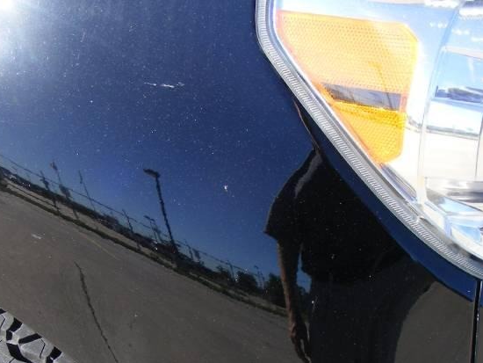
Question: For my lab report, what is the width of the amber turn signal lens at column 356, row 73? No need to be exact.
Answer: 10 centimeters

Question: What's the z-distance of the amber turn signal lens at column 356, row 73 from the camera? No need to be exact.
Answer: 120 centimeters

